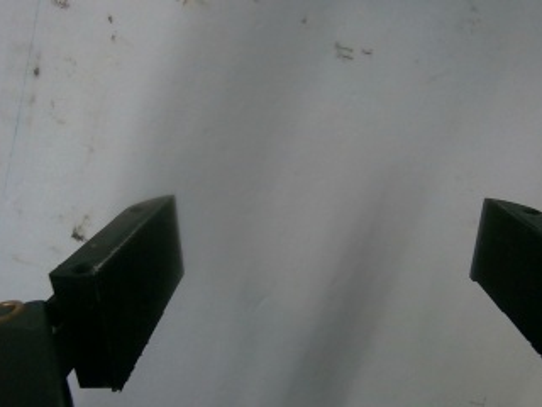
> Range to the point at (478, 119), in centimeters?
It's about 14.8 centimeters away.
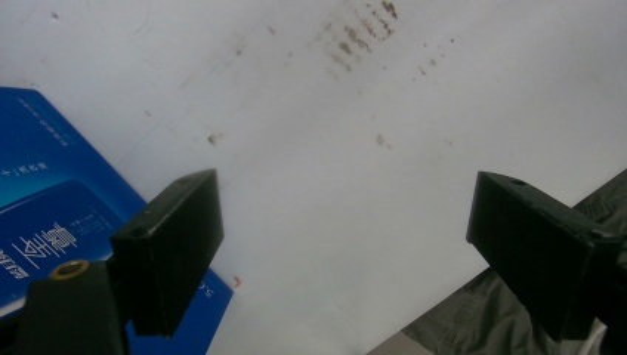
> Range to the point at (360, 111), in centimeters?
It's about 27.0 centimeters away.
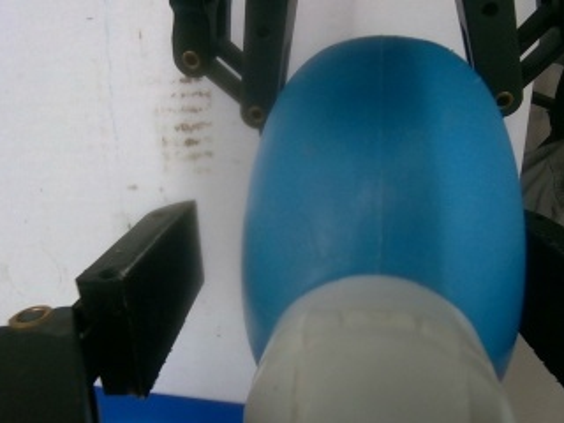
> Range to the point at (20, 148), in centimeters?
It's about 31.3 centimeters away.
